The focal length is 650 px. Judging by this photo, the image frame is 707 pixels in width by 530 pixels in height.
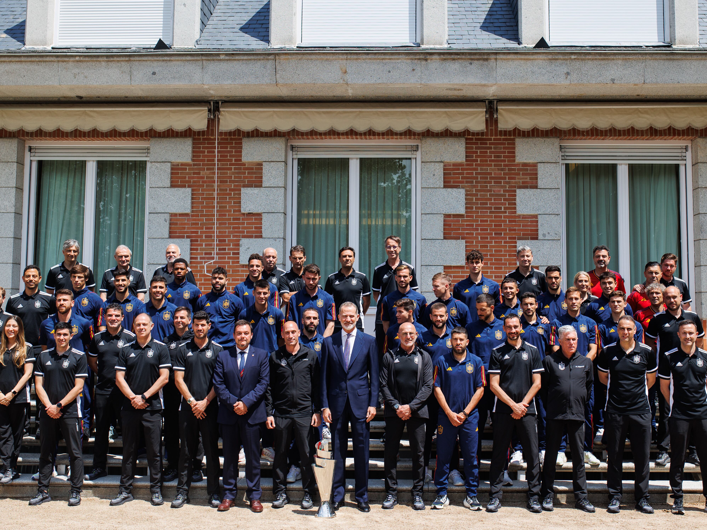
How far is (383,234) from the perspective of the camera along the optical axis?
389 inches

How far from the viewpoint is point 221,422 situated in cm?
649

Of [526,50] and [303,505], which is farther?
[526,50]

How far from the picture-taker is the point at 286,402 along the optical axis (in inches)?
257

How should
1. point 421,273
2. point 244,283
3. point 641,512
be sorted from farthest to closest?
point 421,273 > point 244,283 > point 641,512

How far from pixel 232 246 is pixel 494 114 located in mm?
4290

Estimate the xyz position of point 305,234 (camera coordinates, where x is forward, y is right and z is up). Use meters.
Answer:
(9.92, -0.74, 0.47)

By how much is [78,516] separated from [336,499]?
8.11 feet

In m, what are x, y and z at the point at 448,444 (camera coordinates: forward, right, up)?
(6.52, 0.96, -1.82)

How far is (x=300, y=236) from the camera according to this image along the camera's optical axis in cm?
992

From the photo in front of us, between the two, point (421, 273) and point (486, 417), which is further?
point (421, 273)

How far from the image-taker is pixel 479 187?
31.1 ft

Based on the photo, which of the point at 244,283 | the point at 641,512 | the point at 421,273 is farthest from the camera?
the point at 421,273

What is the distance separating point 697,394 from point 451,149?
4714mm

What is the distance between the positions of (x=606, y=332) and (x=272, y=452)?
396cm

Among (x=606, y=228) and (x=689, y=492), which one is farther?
(x=606, y=228)

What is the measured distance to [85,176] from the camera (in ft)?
33.0

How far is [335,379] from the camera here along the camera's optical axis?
21.5 feet

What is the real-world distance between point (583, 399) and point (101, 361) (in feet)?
16.6

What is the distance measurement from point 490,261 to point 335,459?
165 inches

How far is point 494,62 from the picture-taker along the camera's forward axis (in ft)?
28.4

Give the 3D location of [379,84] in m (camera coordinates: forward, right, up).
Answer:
(8.72, 0.36, 2.44)

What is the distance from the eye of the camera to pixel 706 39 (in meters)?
9.45
